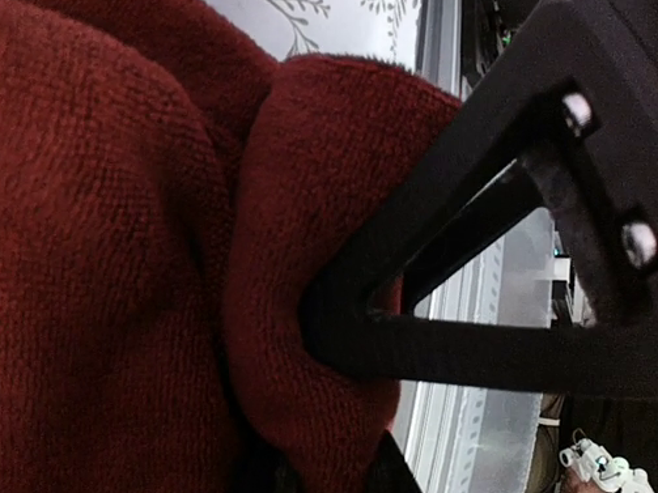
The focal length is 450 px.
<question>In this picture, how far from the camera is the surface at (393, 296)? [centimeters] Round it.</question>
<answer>8</answer>
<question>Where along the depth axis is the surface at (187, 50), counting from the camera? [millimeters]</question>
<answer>80</answer>
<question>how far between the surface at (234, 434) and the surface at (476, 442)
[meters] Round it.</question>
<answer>0.25</answer>
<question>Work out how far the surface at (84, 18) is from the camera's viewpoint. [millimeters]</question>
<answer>63</answer>
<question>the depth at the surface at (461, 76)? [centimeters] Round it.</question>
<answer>23</answer>
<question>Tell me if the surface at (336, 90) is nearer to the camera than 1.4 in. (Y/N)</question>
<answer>N</answer>
